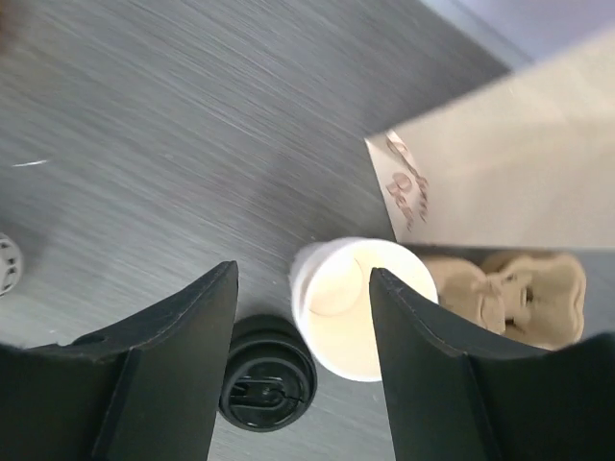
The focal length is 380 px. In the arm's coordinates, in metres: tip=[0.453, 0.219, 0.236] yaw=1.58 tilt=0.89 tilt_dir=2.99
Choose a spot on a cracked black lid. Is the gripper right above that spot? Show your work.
Cracked black lid: at (270, 376)
Spot straight below the gripper: (259, 248)
Gap right in the image: about 0.005 m
Gap up in the image: about -0.101 m
Image right, in the arm's axes = (cos(yaw), sin(yaw)) = (cos(1.58), sin(1.58)) = (-0.009, 1.000)
Image up, in the arm's axes = (-sin(yaw), cos(yaw)) = (-1.000, -0.009)
Move = gap right * image right + gap up * image up = 0.005 * (-0.009, 1.000) + (-0.101) * (-1.000, -0.009) = (0.101, 0.006) m
Goal = tip + move = (0.453, 0.219) + (0.101, 0.006) = (0.554, 0.225) m
Length of the move = sqrt(0.101^2 + 0.006^2) = 0.101 m
Lined up (within 0.02 m)? 0.101 >= 0.02, so no
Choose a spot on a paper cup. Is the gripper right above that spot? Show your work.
Paper cup: at (338, 336)
Spot straight below the gripper: (259, 248)
Gap right in the image: about 0.047 m
Gap up in the image: about -0.055 m
Image right, in the arm's axes = (cos(yaw), sin(yaw)) = (cos(1.58), sin(1.58)) = (-0.009, 1.000)
Image up, in the arm's axes = (-sin(yaw), cos(yaw)) = (-1.000, -0.009)
Move = gap right * image right + gap up * image up = 0.047 * (-0.009, 1.000) + (-0.055) * (-1.000, -0.009) = (0.055, 0.047) m
Goal = tip + move = (0.453, 0.219) + (0.055, 0.047) = (0.508, 0.266) m
Length of the move = sqrt(0.055^2 + 0.047^2) = 0.072 m
Lined up (within 0.02 m)? 0.072 >= 0.02, so no
